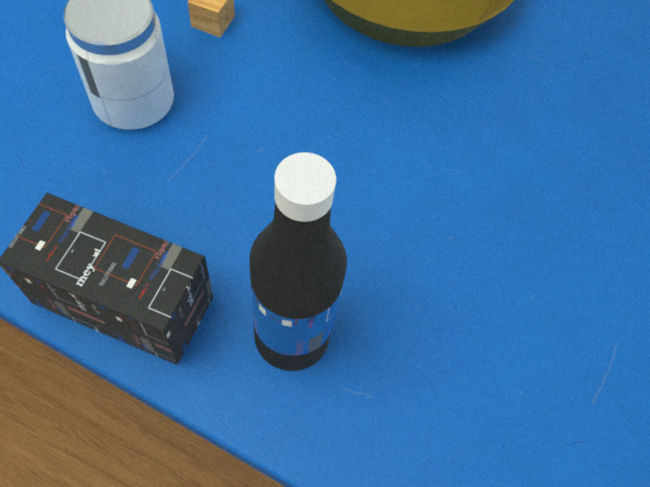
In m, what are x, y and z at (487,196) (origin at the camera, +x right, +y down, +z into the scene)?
(0.147, -0.043, 0.605)

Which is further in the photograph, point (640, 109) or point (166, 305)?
point (640, 109)

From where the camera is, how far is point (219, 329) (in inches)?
20.85

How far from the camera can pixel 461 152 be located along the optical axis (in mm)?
625

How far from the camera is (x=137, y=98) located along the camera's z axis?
56.9 cm

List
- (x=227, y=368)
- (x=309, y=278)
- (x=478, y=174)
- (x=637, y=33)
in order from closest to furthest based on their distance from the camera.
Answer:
(x=309, y=278) → (x=227, y=368) → (x=478, y=174) → (x=637, y=33)

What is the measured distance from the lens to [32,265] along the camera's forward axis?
459mm

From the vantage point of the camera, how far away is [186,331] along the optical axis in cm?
50.1

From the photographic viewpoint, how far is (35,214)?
18.78 inches

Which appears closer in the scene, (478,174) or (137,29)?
(137,29)

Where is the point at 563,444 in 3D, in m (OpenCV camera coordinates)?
(0.181, 0.153, 0.508)

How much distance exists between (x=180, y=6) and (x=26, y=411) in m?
0.899

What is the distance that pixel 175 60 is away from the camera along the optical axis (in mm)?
650

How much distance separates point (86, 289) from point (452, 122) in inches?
14.56

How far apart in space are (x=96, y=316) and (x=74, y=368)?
0.899 meters

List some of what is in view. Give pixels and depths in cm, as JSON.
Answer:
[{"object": "box", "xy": [110, 277], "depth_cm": 46.0}, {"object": "jar", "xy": [120, 60], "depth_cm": 52.7}]

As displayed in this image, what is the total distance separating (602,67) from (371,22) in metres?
0.248

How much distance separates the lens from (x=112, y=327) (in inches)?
19.29
